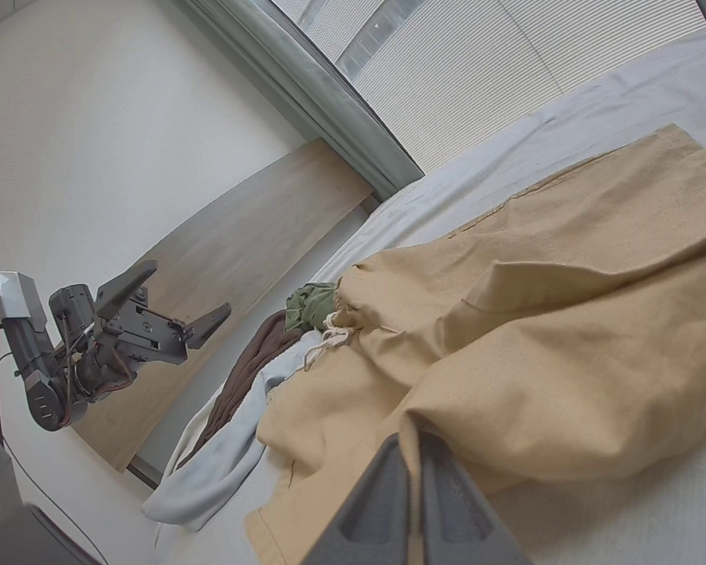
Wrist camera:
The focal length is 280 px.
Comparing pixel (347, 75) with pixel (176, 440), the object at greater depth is pixel (347, 75).
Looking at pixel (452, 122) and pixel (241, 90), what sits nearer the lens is pixel (452, 122).
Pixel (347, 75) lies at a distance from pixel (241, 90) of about 0.540 meters.
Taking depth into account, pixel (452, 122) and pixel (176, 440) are 1.517 meters apart.
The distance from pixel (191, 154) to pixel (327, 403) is 1.219 meters.
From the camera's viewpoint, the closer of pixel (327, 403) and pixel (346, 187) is pixel (327, 403).
